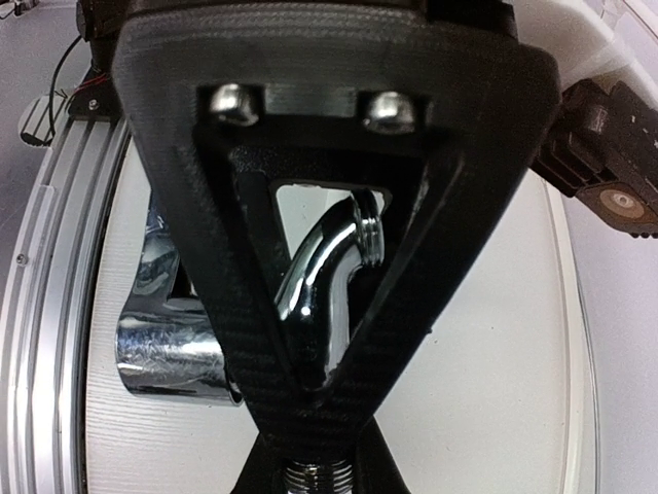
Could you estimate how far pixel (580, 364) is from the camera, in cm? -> It's 44.6 cm away.
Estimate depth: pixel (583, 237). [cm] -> Looks like 54.4 cm.
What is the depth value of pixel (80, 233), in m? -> I'd say 0.303 m.
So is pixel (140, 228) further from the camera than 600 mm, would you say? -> no
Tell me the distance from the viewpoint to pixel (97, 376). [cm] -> 26.6 cm or so.
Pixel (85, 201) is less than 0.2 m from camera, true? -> no
